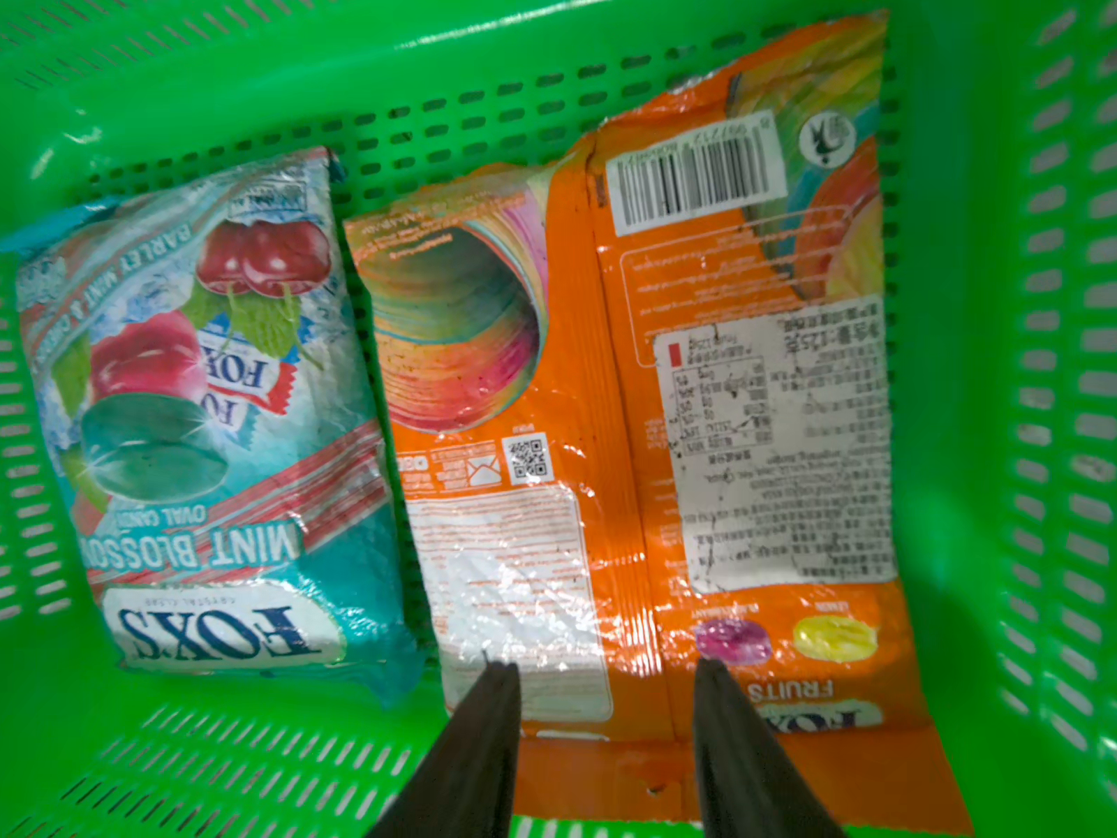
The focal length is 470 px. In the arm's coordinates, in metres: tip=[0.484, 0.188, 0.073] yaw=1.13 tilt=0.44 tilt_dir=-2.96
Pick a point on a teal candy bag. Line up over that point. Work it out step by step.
Teal candy bag: pixel (213, 440)
Where the gripper would land: (635, 621)
Gap right in the image ≈ -0.117 m
Gap up in the image ≈ 0.040 m
Image right, in the arm's axes = (cos(yaw), sin(yaw)) = (cos(1.13), sin(1.13)) = (0.427, 0.904)
Image up, in the arm's axes = (-sin(yaw), cos(yaw)) = (-0.904, 0.427)
Move = gap right × image right + gap up × image up = -0.117 × (0.427, 0.904) + 0.040 × (-0.904, 0.427) = (-0.086, -0.089) m
Target = tip + move = (0.484, 0.188) + (-0.086, -0.089) = (0.398, 0.099) m
Distance to move = √((-0.086)² + (-0.089)²) = 0.124 m
Already lined up (within 0.02 m)? 0.124 ≥ 0.02, so no
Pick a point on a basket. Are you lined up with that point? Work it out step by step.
Basket: pixel (1084, 132)
Where the gripper would land: (635, 621)
Gap right in the image ≈ 0.081 m
Gap up in the image ≈ 0.100 m
Image right, in the arm's axes = (cos(yaw), sin(yaw)) = (cos(1.13), sin(1.13)) = (0.427, 0.904)
Image up, in the arm's axes = (-sin(yaw), cos(yaw)) = (-0.904, 0.427)
Move = gap right × image right + gap up × image up = 0.081 × (0.427, 0.904) + 0.100 × (-0.904, 0.427) = (-0.056, 0.116) m
Target = tip + move = (0.484, 0.188) + (-0.056, 0.116) = (0.428, 0.304) m
Distance to move = √((-0.056)² + 0.116²) = 0.129 m
Lined up (within 0.02 m)? 0.129 ≥ 0.02, so no
